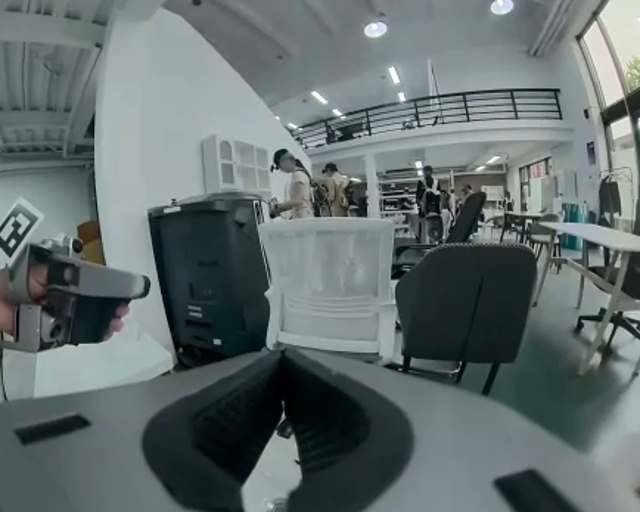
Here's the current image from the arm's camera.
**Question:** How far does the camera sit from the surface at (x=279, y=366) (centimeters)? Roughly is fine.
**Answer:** 10cm.

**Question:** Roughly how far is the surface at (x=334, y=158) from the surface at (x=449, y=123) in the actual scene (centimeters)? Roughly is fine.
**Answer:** 282cm.

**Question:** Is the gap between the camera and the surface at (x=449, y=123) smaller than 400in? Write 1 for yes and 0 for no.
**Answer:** 1

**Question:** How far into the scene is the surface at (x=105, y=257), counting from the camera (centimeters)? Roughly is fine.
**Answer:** 91cm.

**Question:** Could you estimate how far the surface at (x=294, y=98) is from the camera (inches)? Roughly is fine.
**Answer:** 200in.

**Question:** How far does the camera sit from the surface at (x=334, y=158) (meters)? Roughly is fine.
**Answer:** 5.36m.

